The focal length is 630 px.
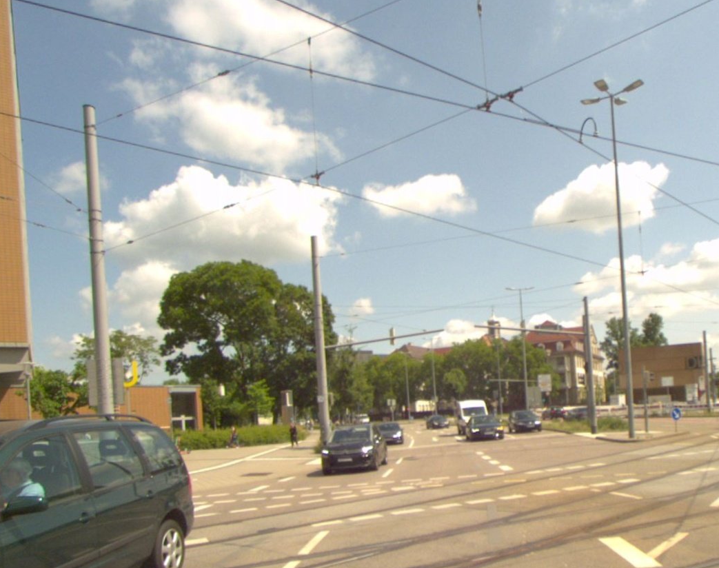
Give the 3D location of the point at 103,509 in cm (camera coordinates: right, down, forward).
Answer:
(-220, 198, 562)

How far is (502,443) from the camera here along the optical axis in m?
33.8

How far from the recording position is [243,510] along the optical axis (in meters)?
13.1

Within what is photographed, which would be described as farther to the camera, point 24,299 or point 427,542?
point 24,299

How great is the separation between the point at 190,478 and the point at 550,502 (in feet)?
51.6

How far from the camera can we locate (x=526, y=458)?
22.9 m

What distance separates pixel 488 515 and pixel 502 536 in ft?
6.40

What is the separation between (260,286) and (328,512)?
199ft

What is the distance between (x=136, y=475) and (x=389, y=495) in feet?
26.0

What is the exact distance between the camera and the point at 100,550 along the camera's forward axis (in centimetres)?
532

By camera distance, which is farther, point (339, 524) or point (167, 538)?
point (339, 524)

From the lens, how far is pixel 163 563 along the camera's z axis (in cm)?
634

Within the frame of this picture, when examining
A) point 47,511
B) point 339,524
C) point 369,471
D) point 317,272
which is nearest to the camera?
point 47,511

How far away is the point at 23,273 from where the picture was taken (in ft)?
152

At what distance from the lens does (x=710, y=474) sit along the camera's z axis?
13335 millimetres

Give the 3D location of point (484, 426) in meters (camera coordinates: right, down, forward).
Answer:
(7.76, 8.51, 36.76)

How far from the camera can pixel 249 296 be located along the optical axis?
264ft

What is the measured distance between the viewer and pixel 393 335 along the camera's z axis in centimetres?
3192

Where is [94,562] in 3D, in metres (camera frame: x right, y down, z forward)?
(-2.17, 2.31, 5.26)

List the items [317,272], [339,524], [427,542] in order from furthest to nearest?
1. [317,272]
2. [339,524]
3. [427,542]

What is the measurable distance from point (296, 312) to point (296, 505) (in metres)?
63.6

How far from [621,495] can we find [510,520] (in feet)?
10.7

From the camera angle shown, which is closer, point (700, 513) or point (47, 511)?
point (47, 511)
